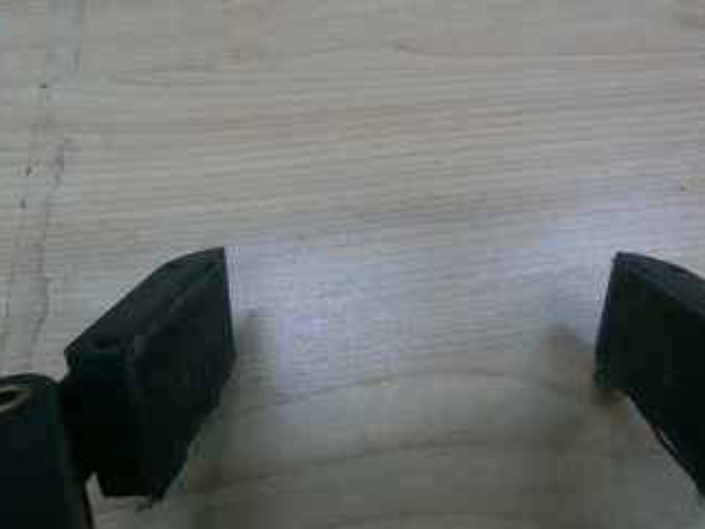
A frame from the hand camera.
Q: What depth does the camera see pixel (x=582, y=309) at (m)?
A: Roughly 0.14 m.
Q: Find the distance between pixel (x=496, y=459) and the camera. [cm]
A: About 12 cm.
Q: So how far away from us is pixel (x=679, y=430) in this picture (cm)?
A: About 8 cm from the camera.
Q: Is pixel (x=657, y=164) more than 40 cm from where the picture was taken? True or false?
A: False
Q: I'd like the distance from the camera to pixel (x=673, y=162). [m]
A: Estimated at 0.16 m.
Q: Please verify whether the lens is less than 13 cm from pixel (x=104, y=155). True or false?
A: False
